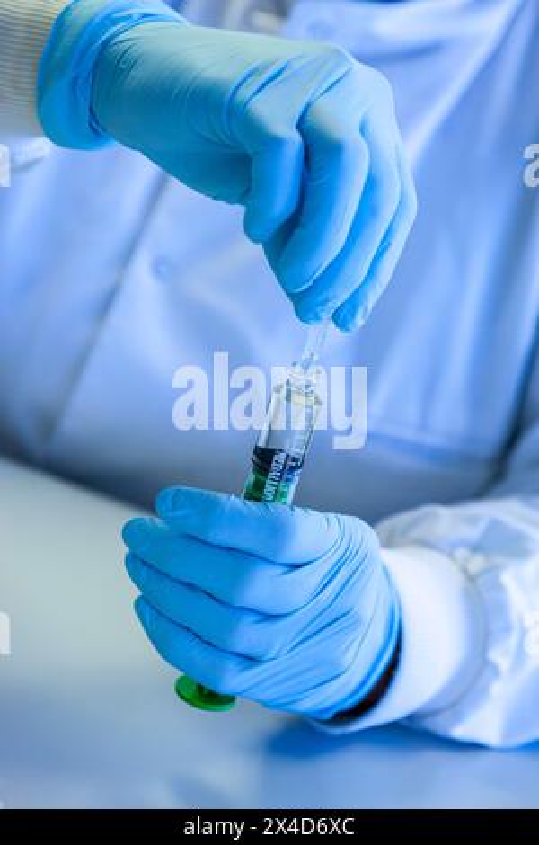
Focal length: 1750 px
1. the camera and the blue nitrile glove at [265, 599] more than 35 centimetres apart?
yes
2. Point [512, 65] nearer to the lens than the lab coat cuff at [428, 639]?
no
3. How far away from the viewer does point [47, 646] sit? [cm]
Approximately 78.7 centimetres.
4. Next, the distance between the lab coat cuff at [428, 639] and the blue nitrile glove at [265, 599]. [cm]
About 9.6 centimetres, straight-line.
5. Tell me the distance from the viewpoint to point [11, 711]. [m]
The camera is 0.730 metres from point [11, 711].
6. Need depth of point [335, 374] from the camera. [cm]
It's 96.2 centimetres away.
